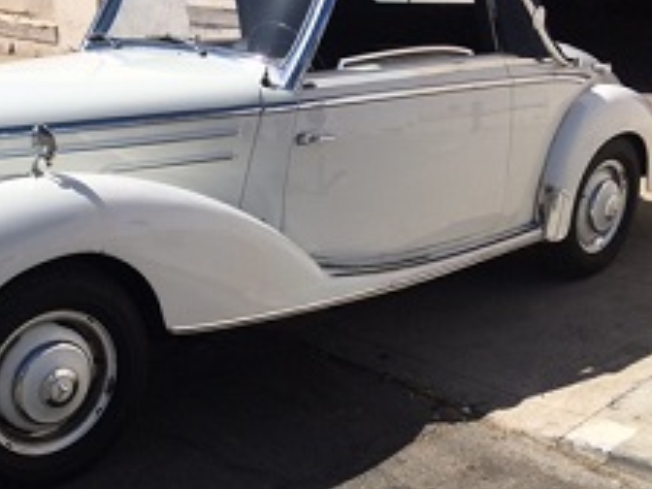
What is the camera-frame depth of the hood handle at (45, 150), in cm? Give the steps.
Opposite edges: (42, 124), (42, 176)
Real span across the view ≈ 13.9 cm
Apparent span = 176 - 124 = 52 px
Focal length ≈ 970 px
Depth = focal length × real span / apparent span = 970 × 13.9 / 52 = 259.3 cm
